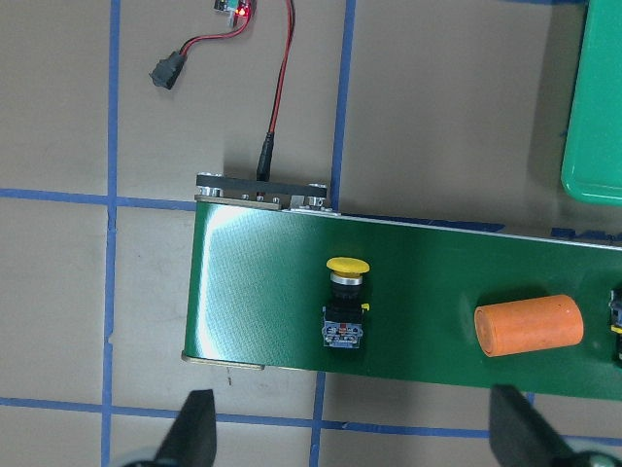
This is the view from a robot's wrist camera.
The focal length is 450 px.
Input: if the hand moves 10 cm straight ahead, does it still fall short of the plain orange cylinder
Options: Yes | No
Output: Yes
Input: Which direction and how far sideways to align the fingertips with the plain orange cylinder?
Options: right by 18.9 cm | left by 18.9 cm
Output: right by 18.9 cm
